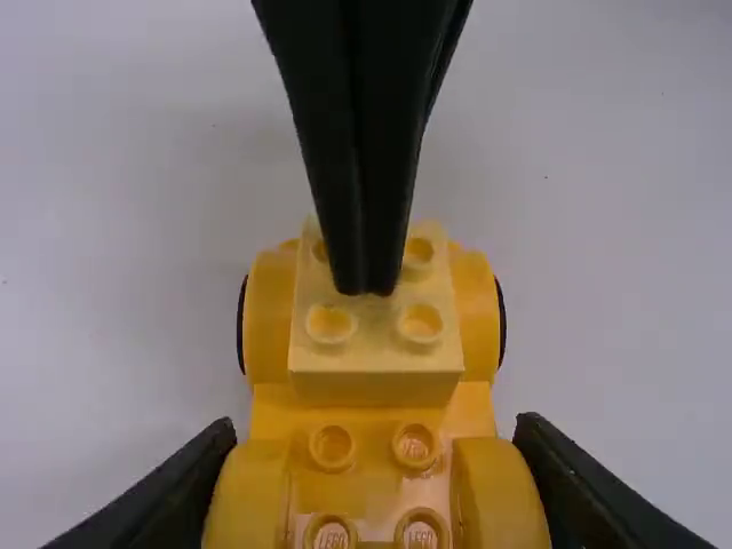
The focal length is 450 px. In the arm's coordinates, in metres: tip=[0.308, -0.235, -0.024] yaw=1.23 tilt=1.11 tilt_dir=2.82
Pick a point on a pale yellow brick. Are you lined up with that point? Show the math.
Pale yellow brick: pixel (375, 351)
Going straight down, the gripper lands at: (378, 440)
Offset right in the picture ≈ 0.000 m
Offset up in the picture ≈ 0.008 m
Picture right, in the arm's axes = (cos(yaw), sin(yaw)) = (cos(1.23), sin(1.23)) = (0.334, 0.942)
Picture up, in the arm's axes = (-sin(yaw), cos(yaw)) = (-0.942, 0.334)
Move = offset right × picture right + offset up × picture up = 0.000 × (0.334, 0.942) + 0.008 × (-0.942, 0.334) = (-0.008, 0.003) m
Target = tip + move = (0.308, -0.235) + (-0.008, 0.003) = (0.300, -0.232) m
Distance to move = √((-0.008)² + 0.003²) = 0.009 m
Lined up (within 0.02 m)? 0.009 < 0.02, so yes
